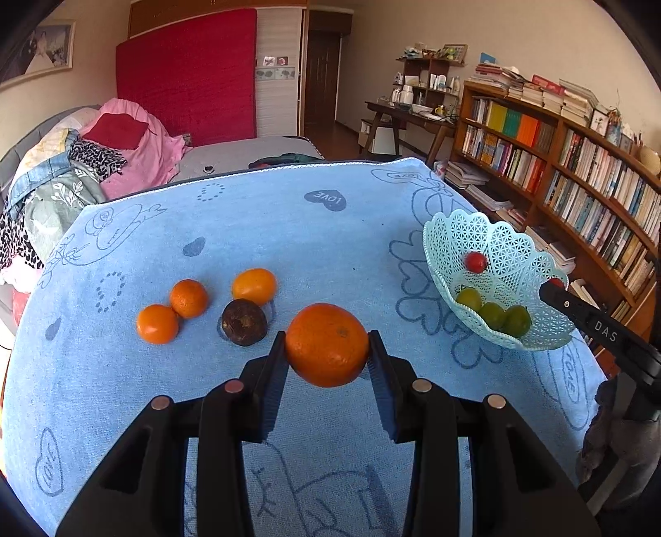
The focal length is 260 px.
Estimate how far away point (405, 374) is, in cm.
8.5
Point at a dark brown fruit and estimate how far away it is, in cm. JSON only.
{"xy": [242, 319], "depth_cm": 20.3}
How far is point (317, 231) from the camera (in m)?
0.332
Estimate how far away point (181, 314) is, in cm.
20.5
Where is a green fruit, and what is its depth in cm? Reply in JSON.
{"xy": [490, 312], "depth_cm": 21.0}
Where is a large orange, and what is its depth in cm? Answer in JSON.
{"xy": [326, 343], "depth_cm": 9.7}
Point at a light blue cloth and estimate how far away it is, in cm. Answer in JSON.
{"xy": [338, 231], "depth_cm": 33.4}
